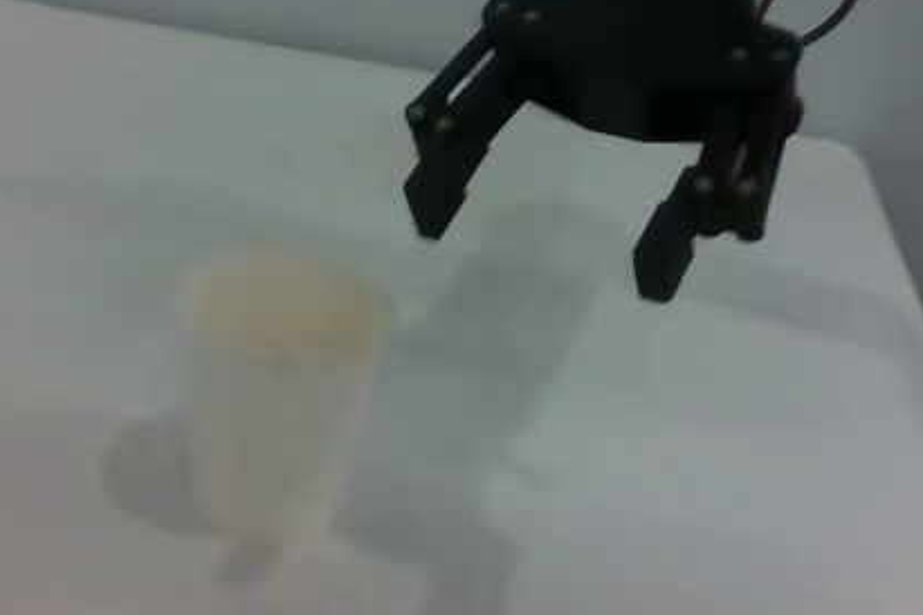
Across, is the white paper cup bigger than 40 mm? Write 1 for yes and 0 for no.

1

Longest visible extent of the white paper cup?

about 97 mm

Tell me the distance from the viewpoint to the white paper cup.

about 470 mm

